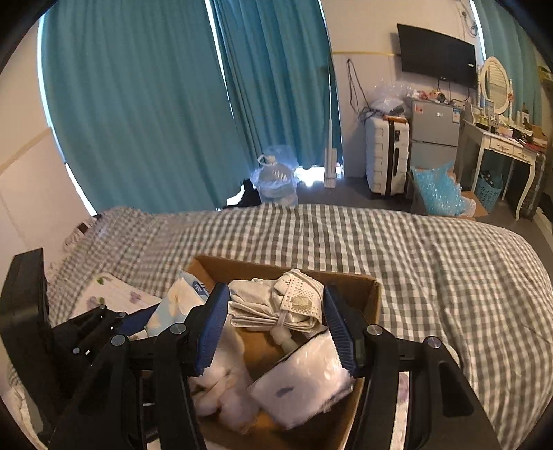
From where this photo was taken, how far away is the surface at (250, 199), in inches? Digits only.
70.5
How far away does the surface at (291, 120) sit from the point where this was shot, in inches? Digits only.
69.0
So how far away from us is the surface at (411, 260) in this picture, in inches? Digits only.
12.2
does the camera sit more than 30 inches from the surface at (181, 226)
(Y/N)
N
